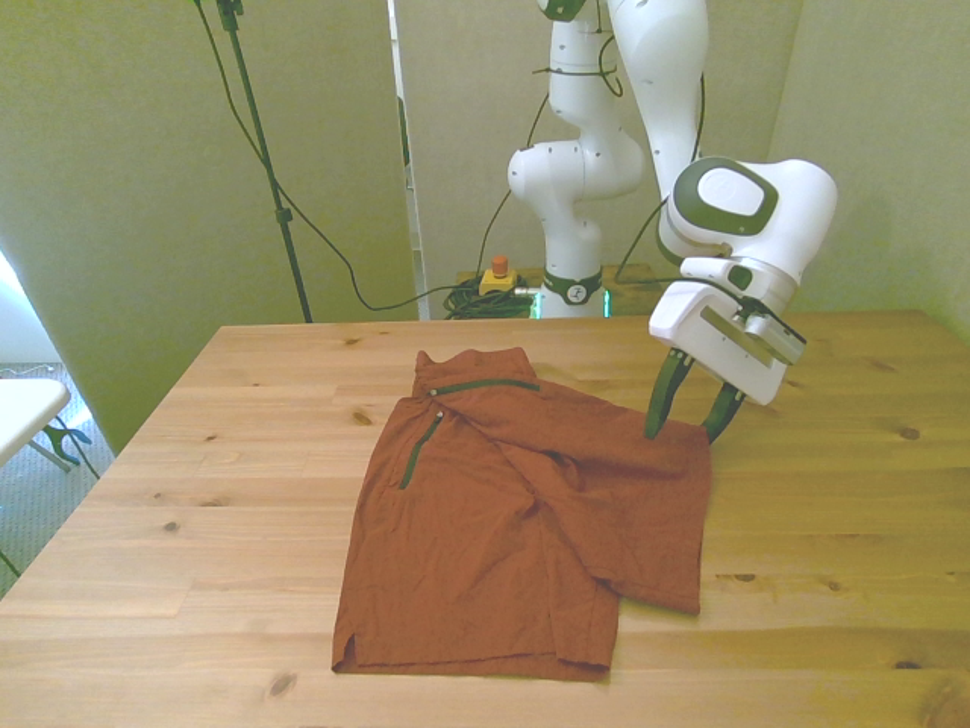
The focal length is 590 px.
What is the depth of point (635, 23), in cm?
69.3
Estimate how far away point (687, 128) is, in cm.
77.5
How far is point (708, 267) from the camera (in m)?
0.625
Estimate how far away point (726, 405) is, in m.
0.686
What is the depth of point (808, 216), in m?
0.637
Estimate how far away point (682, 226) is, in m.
0.676
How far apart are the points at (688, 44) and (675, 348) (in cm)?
35.9
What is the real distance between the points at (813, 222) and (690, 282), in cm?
15.1
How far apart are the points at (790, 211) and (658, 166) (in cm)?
20.4
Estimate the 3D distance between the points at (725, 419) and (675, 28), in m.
0.453
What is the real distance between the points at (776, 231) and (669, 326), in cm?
16.3
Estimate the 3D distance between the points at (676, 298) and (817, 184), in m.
0.200
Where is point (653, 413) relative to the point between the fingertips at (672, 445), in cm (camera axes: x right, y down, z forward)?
-2.8, -3.8, -2.4
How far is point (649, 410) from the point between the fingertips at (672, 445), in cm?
5.4
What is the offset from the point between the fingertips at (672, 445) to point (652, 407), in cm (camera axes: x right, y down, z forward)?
-2.8, -4.5, -2.0
